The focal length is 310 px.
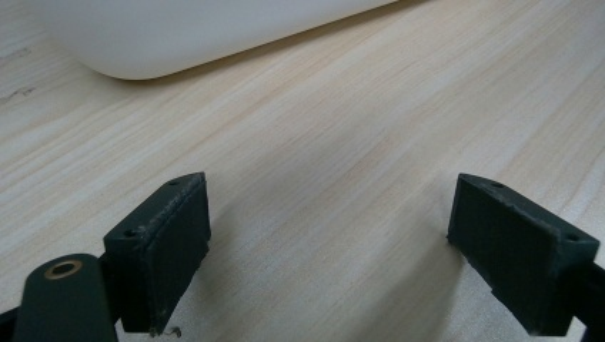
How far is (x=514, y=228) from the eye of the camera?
68mm

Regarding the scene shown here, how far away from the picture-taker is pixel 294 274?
4.46 inches

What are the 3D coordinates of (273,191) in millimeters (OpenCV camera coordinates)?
(-12, 9, 130)

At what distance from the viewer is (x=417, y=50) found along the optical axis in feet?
0.554

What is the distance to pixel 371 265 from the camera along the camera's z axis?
0.379 ft

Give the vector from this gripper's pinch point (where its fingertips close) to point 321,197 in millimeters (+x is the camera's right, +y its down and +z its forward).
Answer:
(-2, 3, 14)

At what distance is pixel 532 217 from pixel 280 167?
0.303 ft

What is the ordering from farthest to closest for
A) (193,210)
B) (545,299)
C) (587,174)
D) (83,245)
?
(587,174)
(83,245)
(193,210)
(545,299)

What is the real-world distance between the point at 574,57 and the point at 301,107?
0.487 ft

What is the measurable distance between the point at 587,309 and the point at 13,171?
20.0cm

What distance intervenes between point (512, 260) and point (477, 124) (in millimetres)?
93

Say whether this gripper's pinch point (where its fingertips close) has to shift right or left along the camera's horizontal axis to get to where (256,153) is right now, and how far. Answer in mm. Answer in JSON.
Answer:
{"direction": "left", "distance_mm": 30}

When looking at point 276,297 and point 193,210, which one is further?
point 276,297

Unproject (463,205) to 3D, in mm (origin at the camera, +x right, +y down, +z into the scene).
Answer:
(44, 10, 85)

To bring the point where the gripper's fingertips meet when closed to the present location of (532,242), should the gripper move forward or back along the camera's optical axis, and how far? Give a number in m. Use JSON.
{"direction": "back", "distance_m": 0.050}

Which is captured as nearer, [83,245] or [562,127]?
[83,245]

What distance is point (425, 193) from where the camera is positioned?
12.9 centimetres

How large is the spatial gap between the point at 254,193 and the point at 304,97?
5.6cm

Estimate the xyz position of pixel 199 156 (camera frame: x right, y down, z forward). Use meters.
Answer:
(-0.047, -0.007, 0.139)

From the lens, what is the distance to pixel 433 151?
13.7cm

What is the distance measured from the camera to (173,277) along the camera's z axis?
72 mm

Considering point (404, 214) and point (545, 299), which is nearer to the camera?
point (545, 299)

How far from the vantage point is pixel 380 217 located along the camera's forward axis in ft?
0.408

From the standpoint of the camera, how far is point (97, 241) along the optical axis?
0.109 meters

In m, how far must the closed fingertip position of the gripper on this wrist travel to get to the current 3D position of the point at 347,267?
0.029

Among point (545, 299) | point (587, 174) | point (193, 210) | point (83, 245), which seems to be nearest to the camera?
point (545, 299)

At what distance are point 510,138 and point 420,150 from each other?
4.2cm
